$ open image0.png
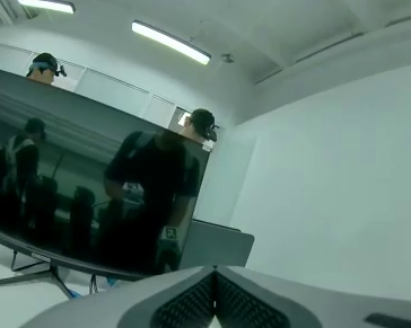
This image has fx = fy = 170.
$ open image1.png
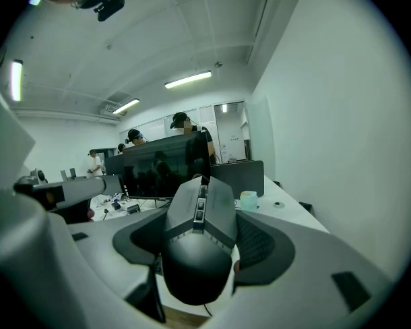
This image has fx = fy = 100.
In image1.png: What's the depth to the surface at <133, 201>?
2.5 feet

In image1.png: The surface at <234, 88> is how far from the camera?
8.0 feet

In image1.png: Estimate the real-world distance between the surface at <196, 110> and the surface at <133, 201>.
9.2 feet

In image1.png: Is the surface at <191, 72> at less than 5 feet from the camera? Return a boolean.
False

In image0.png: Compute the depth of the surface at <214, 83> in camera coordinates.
10.0 feet

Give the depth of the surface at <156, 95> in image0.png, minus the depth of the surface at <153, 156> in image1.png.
7.1 feet

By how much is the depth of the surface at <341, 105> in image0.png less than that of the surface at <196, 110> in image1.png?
4.9 feet

